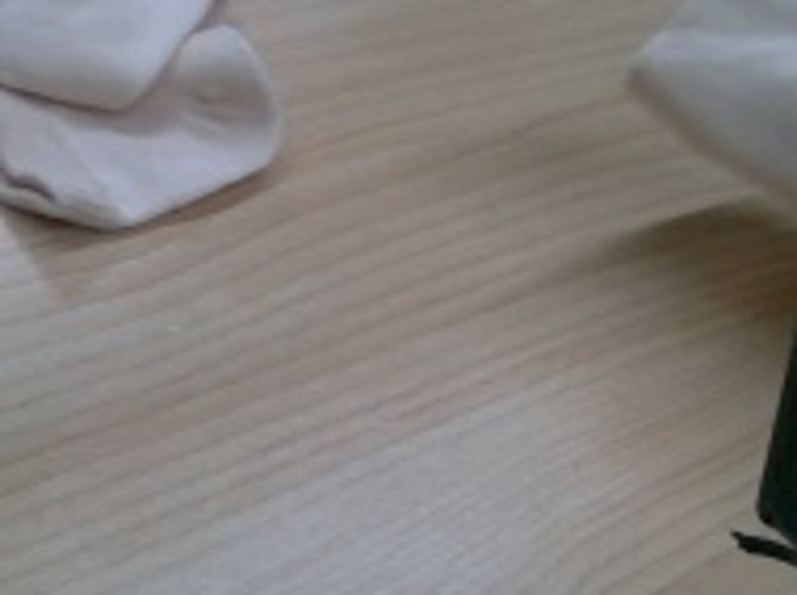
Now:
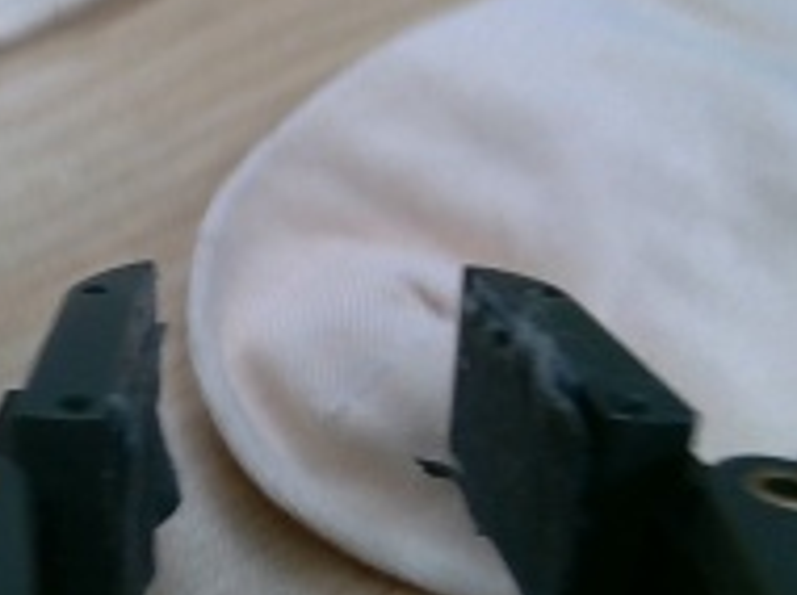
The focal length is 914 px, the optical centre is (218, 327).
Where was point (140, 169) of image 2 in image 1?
[234, 326]
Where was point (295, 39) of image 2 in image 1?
[355, 237]
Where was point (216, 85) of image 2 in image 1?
[293, 267]
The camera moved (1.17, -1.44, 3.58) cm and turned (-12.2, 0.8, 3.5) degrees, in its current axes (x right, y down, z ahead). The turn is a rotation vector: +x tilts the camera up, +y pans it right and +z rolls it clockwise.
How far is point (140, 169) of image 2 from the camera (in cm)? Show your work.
In image 1: (234, 326)
Lens distortion: small
Corrected for the turn = (234, 326) rotated by (12.2, -0.8, -3.5) degrees = (215, 128)
Parallax in x = 215 - 140 = 75 px
Pixels from centre = 215 - 218 = -3 px
Depth = (focal length × move right - pixels from centre × move ahead) / parallax = (914 × 1.17 - (-3) × 3.58) / 75 = (1069.38 - (-10.74)) / 75 = 1080.12 / 75 = 14.4 cm
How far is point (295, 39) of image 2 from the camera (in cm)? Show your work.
In image 1: (355, 237)
Lens distortion: small
Corrected for the turn = (355, 237) rotated by (12.2, -0.8, -3.5) degrees = (336, 25)
Parallax in x = 336 - 295 = 41 px
Pixels from centre = 336 - 218 = 118 px
Depth = (focal length × move right - pixels from centre × move ahead) / parallax = (914 × 1.17 - 118 × 3.58) / 41 = (1069.38 - 422.44) / 41 = 646.94 / 41 = 15.8 cm
